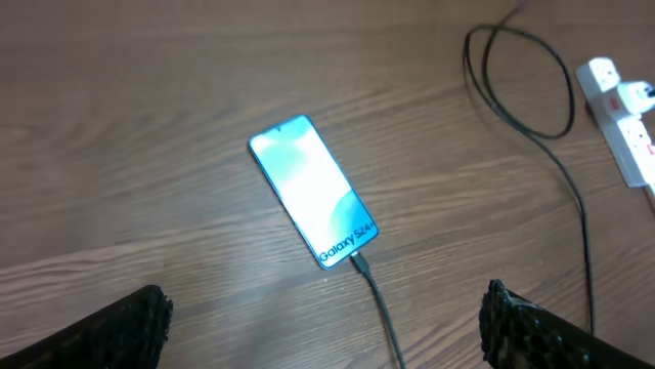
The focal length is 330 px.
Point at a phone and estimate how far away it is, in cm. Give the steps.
Position in the image: (317, 195)
Edges: (274, 126), (352, 252)
Apparent size = √((352 − 274)² + (252 − 126)²) = 148 px
Actual size ≈ 15.8 cm
Depth = focal length × actual size / apparent size = 330 × 15.8 / 148 = 35.2 cm
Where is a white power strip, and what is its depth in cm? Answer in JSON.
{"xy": [626, 133], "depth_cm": 49.5}
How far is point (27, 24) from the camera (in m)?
0.325
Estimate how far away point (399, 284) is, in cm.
36.3
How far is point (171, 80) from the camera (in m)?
0.350
